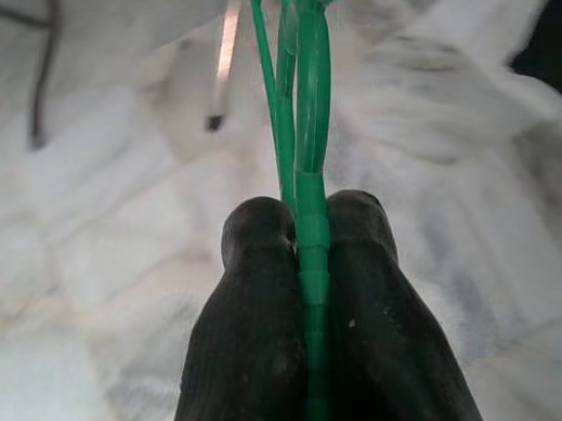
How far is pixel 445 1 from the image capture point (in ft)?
3.17

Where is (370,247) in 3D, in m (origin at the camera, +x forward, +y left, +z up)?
(0.074, -0.015, -0.006)

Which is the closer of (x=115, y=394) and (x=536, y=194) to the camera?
(x=115, y=394)

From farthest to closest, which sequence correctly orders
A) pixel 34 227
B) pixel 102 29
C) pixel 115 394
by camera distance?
pixel 102 29 → pixel 34 227 → pixel 115 394

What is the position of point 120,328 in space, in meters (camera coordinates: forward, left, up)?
(0.703, 0.260, -0.192)

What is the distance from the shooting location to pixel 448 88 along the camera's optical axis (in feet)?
2.88

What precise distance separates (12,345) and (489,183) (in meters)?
0.88

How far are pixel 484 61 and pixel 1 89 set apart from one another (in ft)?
3.31

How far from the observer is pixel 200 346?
0.201 feet

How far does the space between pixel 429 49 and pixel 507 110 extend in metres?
0.20

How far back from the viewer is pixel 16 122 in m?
0.86

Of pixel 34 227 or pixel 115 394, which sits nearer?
pixel 115 394

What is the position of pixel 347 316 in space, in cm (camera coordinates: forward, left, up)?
(6.4, -1.0, -1.5)

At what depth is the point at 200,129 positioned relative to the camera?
84.4 cm

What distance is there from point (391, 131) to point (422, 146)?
65 mm

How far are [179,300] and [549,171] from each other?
71.7 centimetres

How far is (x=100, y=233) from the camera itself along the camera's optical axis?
775 millimetres

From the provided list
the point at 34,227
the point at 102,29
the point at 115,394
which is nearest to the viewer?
the point at 115,394

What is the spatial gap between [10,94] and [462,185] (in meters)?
0.93

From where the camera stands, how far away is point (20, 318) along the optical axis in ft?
2.35

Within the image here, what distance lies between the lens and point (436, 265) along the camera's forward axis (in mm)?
742

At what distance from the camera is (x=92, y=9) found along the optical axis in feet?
3.20
